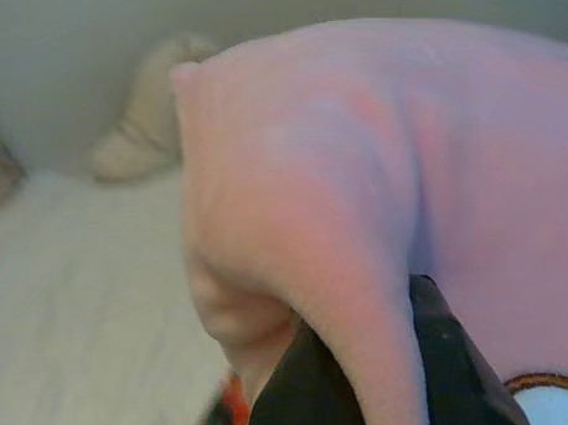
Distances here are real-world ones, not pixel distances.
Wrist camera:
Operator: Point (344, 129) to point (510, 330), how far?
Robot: About 54 millimeters
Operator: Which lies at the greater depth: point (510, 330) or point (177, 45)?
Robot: Point (177, 45)
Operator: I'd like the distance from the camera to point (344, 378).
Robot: About 61 millimeters
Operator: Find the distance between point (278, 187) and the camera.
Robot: About 80 millimeters
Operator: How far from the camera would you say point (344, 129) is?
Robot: About 100 millimeters
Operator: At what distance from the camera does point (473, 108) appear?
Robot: About 124 millimeters
